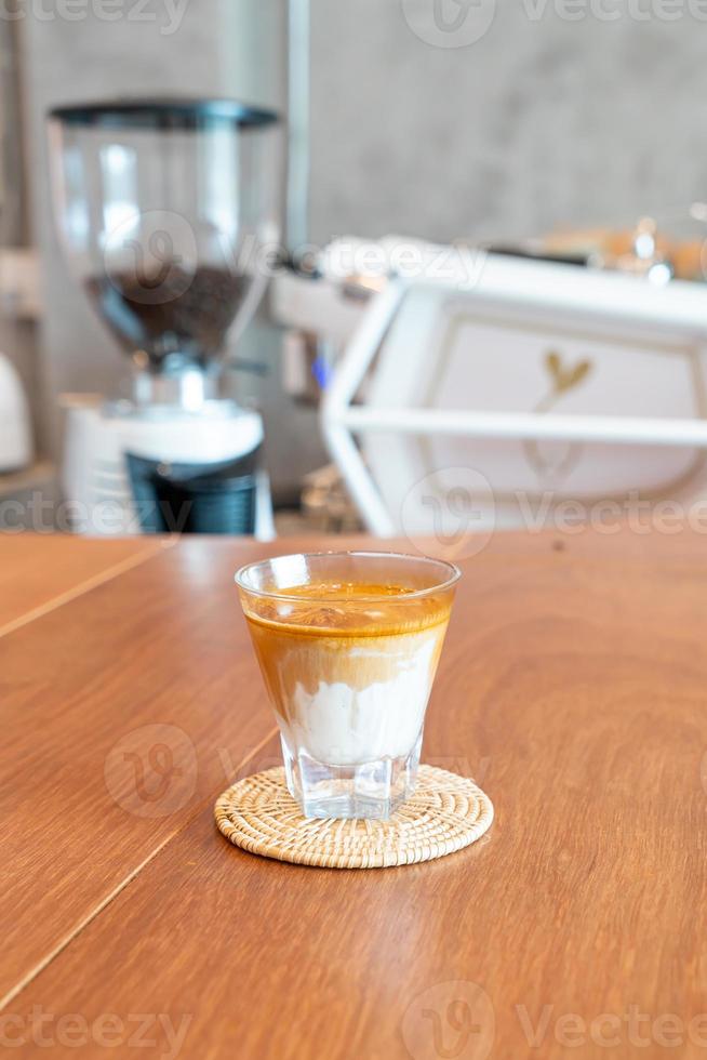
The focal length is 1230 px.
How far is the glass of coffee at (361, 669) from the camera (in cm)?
40.3
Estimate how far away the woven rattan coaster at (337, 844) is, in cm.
40.7
